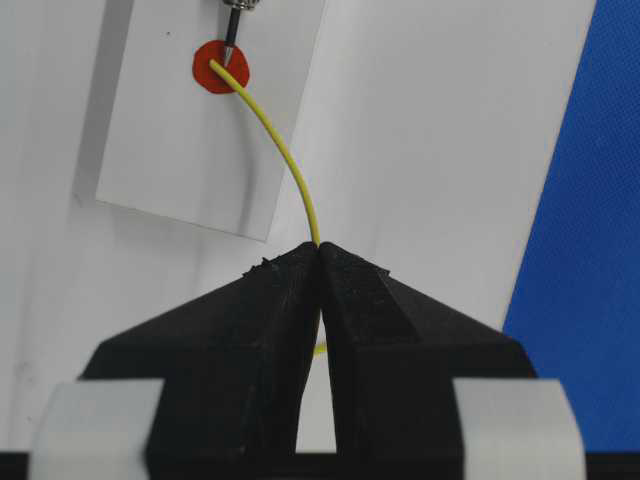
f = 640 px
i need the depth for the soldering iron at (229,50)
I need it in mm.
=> That's 186 mm.
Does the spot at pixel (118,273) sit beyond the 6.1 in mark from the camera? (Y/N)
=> Y.
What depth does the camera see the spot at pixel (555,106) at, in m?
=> That's 0.221 m.
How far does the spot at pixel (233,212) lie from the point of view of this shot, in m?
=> 0.197 m.
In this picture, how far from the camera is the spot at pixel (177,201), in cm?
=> It's roughly 19.6 cm from the lens.
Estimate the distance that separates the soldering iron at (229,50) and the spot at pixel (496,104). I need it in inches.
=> Around 3.7 in, point to point.
